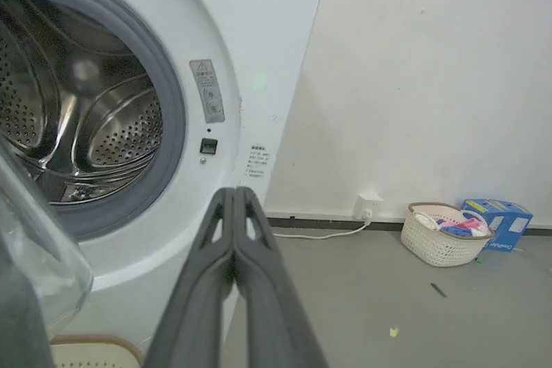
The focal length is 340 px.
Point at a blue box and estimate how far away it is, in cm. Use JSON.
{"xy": [508, 216], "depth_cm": 132.4}
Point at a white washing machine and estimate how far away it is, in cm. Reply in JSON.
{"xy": [154, 26], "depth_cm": 37.5}
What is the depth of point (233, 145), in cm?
45.6
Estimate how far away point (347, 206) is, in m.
1.274
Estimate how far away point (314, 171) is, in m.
1.167
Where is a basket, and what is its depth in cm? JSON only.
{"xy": [446, 250], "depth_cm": 118.6}
